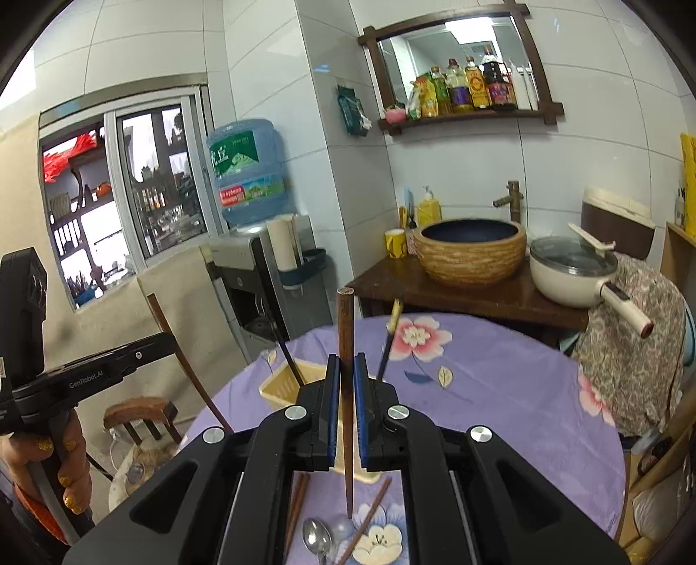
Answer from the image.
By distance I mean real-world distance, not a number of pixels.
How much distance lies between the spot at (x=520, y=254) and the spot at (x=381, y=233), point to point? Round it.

about 23 inches

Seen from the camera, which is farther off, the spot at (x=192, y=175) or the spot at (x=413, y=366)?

the spot at (x=192, y=175)

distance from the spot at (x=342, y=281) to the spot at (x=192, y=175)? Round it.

about 32 inches

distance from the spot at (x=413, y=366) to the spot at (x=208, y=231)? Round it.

about 39 inches

